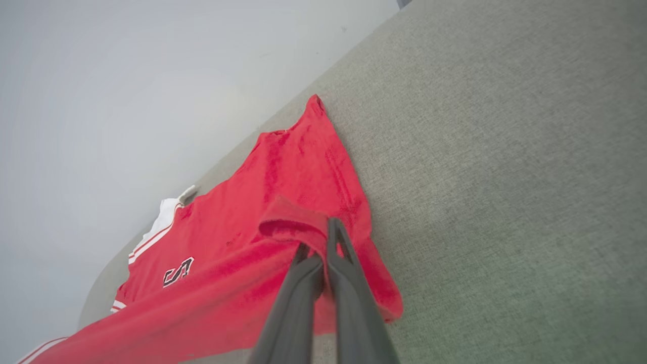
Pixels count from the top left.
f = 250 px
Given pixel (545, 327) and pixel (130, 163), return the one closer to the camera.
Pixel (545, 327), it seems.
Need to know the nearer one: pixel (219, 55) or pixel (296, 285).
Pixel (296, 285) is closest.
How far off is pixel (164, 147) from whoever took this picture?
Depth: 58.0 cm.
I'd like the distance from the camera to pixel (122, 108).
About 49.3 cm from the camera.
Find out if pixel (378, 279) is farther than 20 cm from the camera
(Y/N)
N
